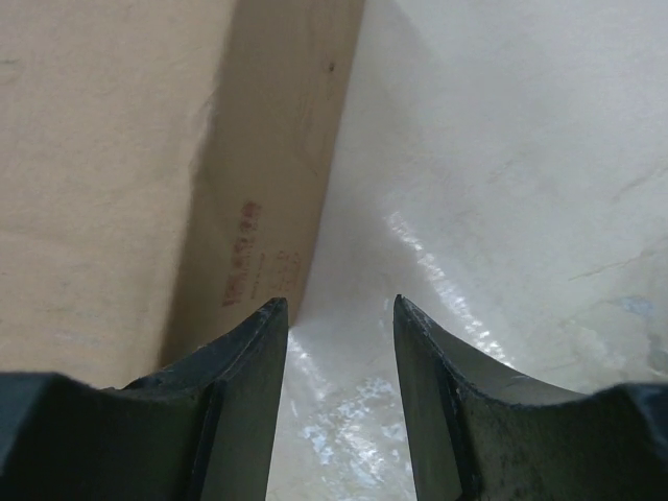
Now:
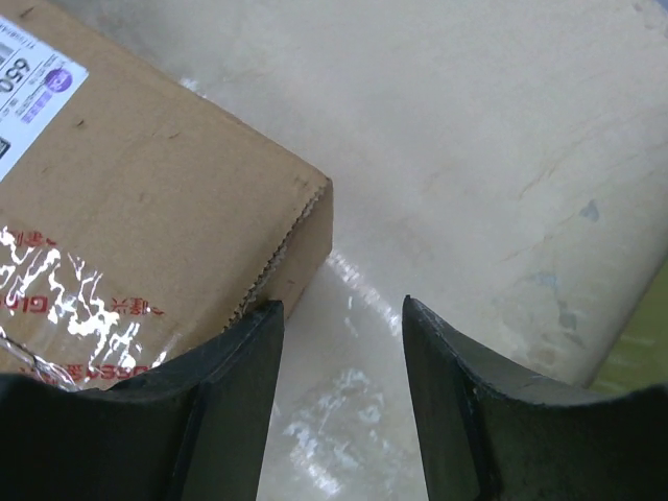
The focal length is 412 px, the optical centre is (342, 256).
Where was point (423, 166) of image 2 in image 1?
[493, 151]
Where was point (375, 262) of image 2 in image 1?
[421, 261]
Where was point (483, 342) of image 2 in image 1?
[542, 371]
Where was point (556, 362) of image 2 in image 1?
hidden
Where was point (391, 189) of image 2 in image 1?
[451, 176]
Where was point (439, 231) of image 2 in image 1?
[504, 232]
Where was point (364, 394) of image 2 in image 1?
[391, 408]
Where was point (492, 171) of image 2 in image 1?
[582, 164]
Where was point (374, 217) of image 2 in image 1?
[425, 208]
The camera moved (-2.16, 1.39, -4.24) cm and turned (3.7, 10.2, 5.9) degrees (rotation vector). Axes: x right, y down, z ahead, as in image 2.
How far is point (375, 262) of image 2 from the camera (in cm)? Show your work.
Same point in image 1: (421, 261)
Lens distortion: small
With the camera's turn undone = (421, 261) rotated by (-3.7, -10.2, -5.9) degrees = (348, 283)
Disparity in x = 348 - 375 = -27 px
Pixels from centre = 348 - 342 = 6 px
Depth = (focal length * move right - pixels from centre * move ahead) / disparity = (412 * (-2.16) - 6 * (-4.24)) / (-27) = (-889.92 - (-25.44)) / (-27) = -864.48 / (-27) = 32.0 cm
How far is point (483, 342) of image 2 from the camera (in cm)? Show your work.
Same point in image 1: (542, 371)
Lens distortion: small
With the camera's turn undone = (542, 371) rotated by (-3.7, -10.2, -5.9) degrees = (472, 375)
Disparity in y = 375 - 342 = 33 px
Pixels from centre = 375 - 256 = 119 px
Depth = (focal length * move down - pixels from centre * move ahead) / disparity = (412 * 1.39 - 119 * (-4.24)) / 33 = (572.68 - (-504.56)) / 33 = 1077.24 / 33 = 32.6 cm
